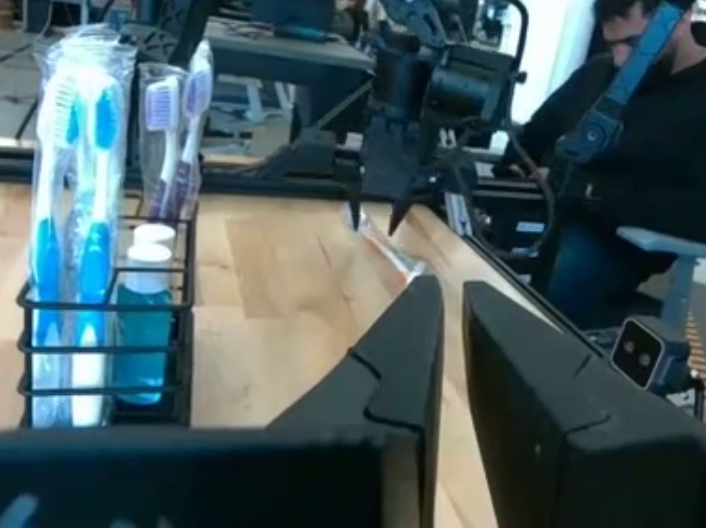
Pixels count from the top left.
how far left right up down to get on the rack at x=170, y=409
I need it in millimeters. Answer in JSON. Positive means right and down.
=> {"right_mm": -130, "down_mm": 156}
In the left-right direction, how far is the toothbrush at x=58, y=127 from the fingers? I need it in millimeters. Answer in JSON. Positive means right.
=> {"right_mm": -154}
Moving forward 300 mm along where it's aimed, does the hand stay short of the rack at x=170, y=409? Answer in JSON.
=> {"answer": false}
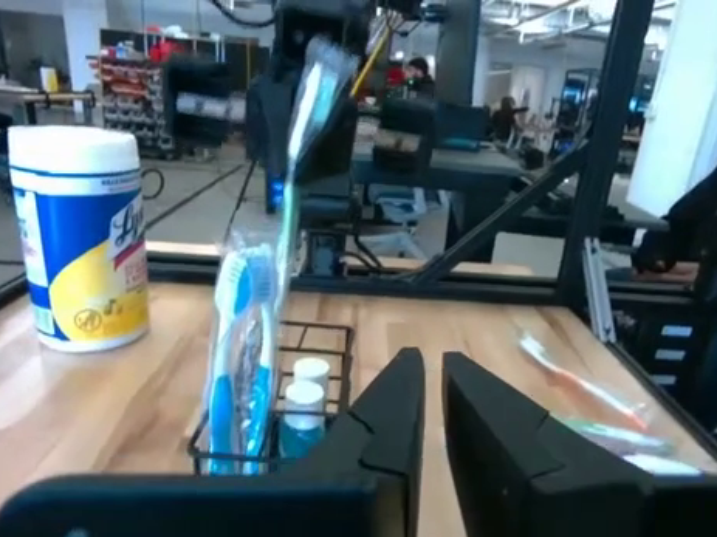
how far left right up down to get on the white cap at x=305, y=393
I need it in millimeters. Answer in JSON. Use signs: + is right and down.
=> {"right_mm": -59, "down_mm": 107}
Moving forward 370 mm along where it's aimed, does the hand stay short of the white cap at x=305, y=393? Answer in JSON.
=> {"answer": false}
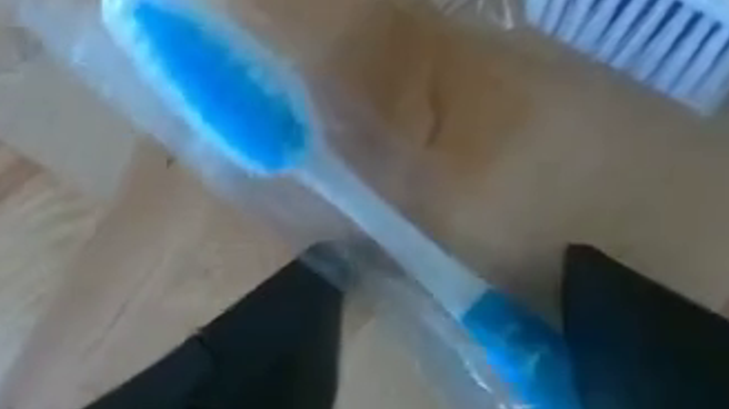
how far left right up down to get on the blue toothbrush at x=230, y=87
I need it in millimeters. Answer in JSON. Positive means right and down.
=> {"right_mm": -30, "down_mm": -32}
